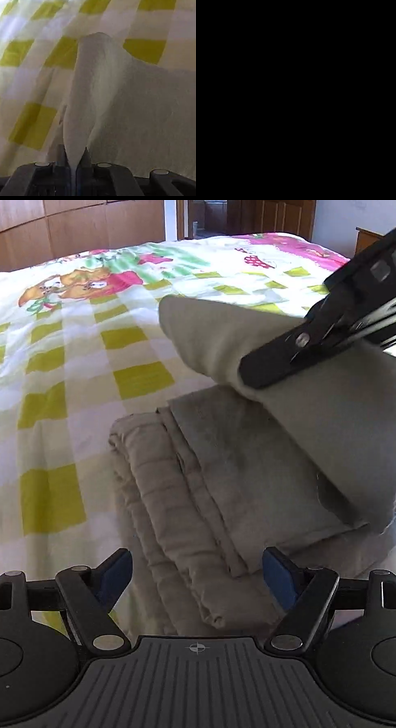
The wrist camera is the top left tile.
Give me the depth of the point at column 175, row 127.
17.3 centimetres.
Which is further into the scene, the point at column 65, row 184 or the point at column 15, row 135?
The point at column 15, row 135.
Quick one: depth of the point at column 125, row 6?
37.4 centimetres.
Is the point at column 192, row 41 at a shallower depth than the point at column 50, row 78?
Yes.
